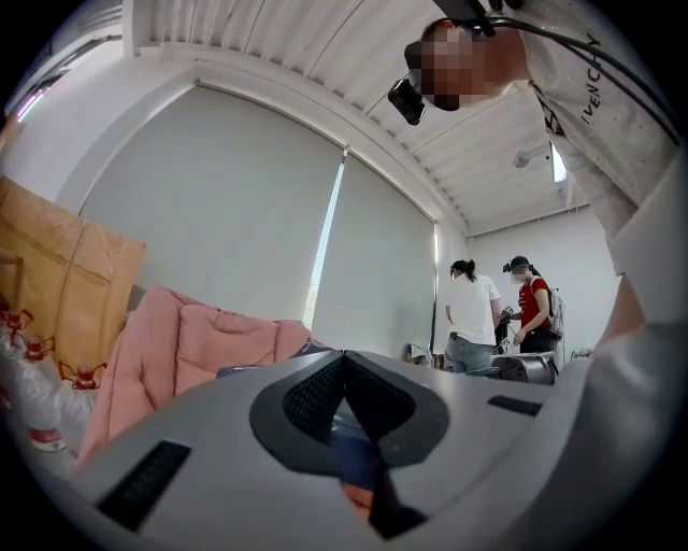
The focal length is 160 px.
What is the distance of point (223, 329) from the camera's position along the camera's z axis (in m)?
0.435

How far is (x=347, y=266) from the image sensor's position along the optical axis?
1.179 metres

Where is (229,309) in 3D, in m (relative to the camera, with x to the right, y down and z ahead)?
(-0.573, 0.187, 0.715)

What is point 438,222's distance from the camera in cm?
222.6

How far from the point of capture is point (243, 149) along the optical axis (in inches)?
33.36

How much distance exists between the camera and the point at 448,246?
2002mm

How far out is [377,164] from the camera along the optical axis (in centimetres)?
155.6

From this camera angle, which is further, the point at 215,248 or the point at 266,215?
the point at 266,215

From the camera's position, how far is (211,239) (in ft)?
2.315

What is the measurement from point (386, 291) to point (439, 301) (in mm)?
1021

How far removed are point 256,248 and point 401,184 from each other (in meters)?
1.770

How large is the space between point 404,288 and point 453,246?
1.198 m

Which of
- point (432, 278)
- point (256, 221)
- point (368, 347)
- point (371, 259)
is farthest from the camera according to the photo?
point (432, 278)

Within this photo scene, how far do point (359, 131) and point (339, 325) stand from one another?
1.786 metres

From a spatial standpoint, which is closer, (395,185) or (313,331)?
(313,331)

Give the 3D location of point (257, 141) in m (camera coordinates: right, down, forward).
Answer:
(-0.622, -0.961, 0.910)

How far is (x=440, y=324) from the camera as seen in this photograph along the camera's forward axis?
178.5cm

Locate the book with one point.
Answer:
(354, 457)
